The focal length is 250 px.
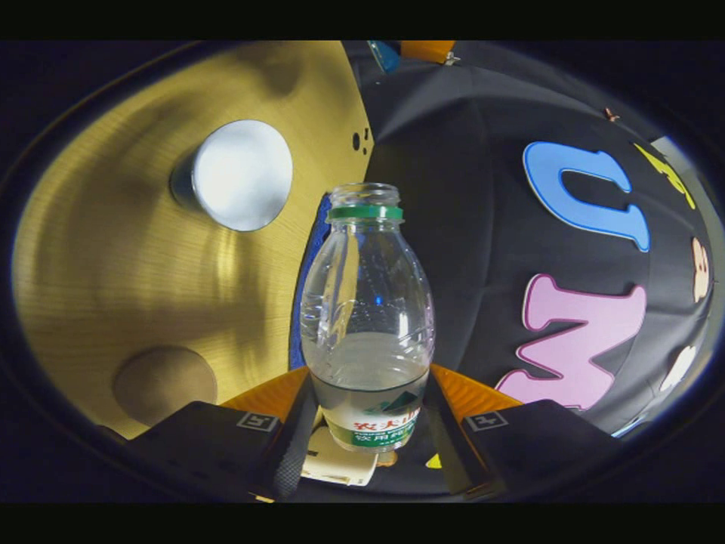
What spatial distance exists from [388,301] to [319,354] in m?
0.04

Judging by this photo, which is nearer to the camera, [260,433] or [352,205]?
[260,433]

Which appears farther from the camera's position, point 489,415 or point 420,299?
point 420,299

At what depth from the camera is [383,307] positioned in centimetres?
10.0

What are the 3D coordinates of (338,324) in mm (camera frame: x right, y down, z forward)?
(-10, 24, 101)

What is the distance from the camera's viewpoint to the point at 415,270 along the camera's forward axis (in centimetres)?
10.9

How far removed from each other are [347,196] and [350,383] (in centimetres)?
9.5

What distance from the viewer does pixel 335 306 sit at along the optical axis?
0.332ft

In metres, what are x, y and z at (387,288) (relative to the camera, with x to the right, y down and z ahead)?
(0.010, 0.007, 0.101)

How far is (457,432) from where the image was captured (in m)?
0.07

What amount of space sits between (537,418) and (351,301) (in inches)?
3.70

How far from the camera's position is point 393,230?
0.361ft

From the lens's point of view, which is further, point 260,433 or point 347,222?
point 347,222

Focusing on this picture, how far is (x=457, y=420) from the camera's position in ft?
0.25

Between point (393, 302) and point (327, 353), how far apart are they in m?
0.04

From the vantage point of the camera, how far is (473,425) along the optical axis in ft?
0.22

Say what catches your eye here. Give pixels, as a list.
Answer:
- white teacup (241,175)
- round coaster (163,384)
- water bottle (368,316)

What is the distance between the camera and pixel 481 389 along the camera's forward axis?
100mm
